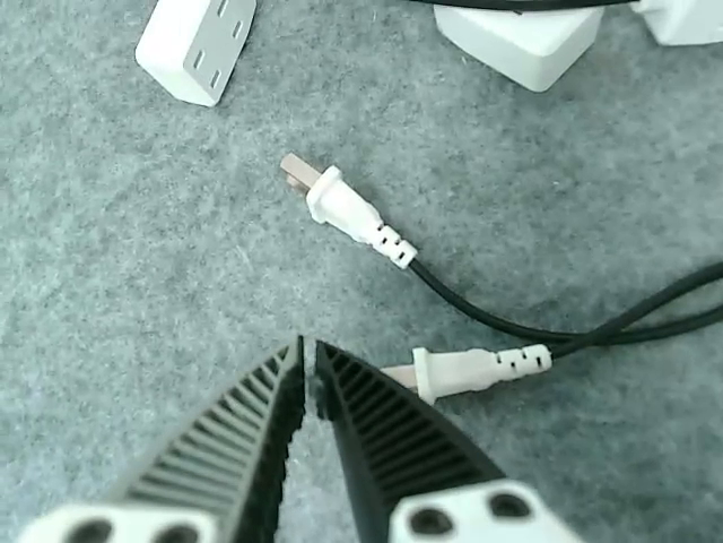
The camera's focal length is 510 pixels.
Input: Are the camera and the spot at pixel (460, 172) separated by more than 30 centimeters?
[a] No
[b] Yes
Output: a
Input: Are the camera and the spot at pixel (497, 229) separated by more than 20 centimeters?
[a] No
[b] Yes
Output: a
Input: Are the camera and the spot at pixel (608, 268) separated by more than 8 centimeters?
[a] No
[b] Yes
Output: b
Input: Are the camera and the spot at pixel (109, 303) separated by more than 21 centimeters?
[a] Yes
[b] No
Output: b
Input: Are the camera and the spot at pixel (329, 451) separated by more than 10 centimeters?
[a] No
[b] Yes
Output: b
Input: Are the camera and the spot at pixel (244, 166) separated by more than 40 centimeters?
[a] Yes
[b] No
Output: b
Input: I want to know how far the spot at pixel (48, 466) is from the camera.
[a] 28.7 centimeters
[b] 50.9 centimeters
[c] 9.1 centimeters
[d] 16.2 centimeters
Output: d
